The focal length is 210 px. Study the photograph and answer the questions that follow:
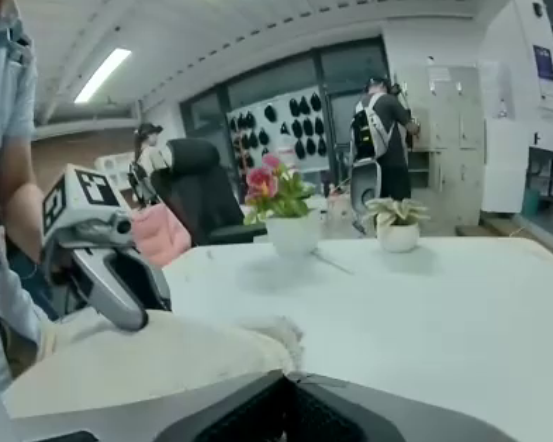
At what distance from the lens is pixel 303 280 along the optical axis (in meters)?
0.257

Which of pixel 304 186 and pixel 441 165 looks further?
pixel 441 165

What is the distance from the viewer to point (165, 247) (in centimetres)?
146.3

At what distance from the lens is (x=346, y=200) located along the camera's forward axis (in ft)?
8.925

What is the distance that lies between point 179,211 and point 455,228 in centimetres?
270.6

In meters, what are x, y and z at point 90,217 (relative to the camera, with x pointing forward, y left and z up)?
(0.188, 0.195, 0.013)

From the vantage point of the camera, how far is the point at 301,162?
337.8cm

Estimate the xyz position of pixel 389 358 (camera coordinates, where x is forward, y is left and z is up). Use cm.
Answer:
(12.3, -8.4, -9.8)

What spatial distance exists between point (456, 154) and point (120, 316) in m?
2.757

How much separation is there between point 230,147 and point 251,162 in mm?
502

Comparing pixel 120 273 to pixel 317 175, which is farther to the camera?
pixel 317 175

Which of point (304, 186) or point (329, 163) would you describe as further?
point (329, 163)

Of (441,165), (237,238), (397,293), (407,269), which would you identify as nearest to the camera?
(397,293)

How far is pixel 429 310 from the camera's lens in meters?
0.160

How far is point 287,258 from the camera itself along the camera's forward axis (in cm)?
33.2

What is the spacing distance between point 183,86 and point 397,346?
14.774 feet

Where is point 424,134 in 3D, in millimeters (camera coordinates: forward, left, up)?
(1958, -1514, 976)

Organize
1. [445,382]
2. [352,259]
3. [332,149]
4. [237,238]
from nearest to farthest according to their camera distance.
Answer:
1. [445,382]
2. [352,259]
3. [237,238]
4. [332,149]

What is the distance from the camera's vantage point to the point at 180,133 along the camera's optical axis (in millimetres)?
3933

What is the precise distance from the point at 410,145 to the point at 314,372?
2.473m

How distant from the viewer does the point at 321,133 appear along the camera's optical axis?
313.5cm

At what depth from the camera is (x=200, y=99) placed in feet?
12.275

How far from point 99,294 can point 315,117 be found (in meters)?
3.445
